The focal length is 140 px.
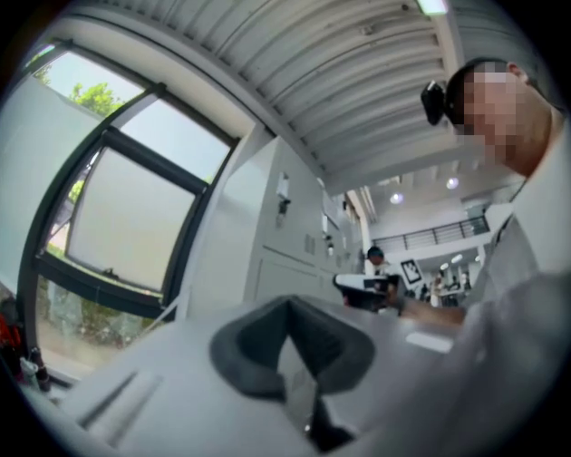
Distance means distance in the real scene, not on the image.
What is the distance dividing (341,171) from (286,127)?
0.958 meters

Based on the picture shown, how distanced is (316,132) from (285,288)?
1.676m

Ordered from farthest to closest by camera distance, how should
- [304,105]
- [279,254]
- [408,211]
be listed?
[408,211]
[304,105]
[279,254]

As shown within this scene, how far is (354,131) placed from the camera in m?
1.265

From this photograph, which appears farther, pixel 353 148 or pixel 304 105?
pixel 353 148

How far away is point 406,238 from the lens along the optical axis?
16.841ft

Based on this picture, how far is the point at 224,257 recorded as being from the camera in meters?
0.379

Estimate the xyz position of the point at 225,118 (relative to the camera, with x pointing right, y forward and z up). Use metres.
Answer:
(-0.554, 0.992, 1.014)

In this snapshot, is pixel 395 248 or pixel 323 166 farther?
pixel 395 248

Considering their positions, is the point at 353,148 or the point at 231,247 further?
the point at 353,148

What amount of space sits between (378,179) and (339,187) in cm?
53.1

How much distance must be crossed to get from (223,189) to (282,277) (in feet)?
2.131

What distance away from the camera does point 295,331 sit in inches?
3.67

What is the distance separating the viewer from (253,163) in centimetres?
54.3

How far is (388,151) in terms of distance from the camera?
1345 mm

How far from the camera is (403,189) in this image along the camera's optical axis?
475.0 centimetres

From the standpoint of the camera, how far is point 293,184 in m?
0.474

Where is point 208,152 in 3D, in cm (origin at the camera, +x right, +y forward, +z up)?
(-66.6, 99.3, 65.2)

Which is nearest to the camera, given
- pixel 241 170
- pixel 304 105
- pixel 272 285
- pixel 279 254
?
pixel 272 285

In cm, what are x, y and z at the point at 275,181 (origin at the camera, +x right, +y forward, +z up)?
(-2.9, 40.4, 14.3)

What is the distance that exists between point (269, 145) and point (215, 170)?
0.760 meters

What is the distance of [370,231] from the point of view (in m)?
6.356

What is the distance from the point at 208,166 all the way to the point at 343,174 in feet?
5.338
